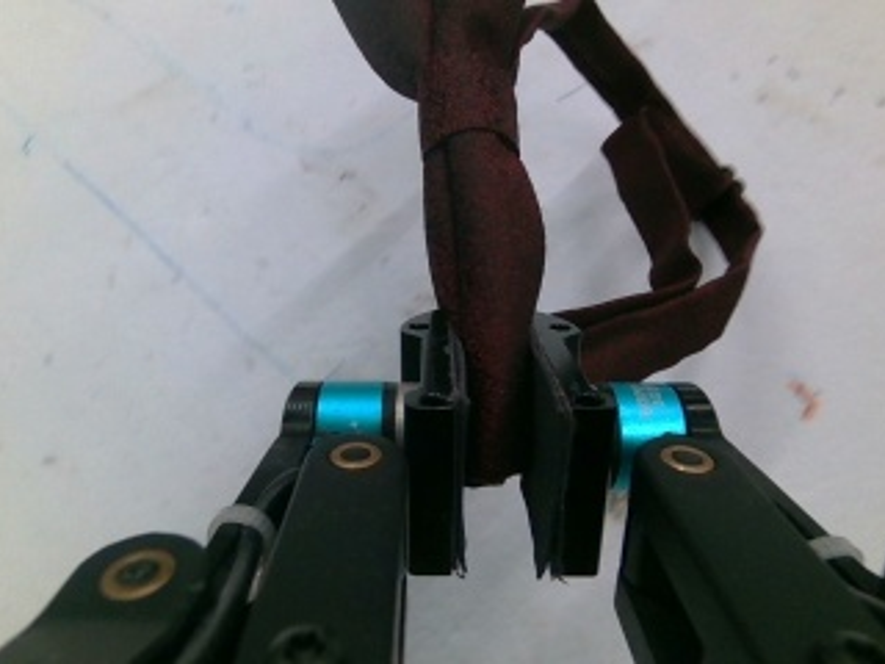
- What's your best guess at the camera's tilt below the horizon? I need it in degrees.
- approximately 65 deg
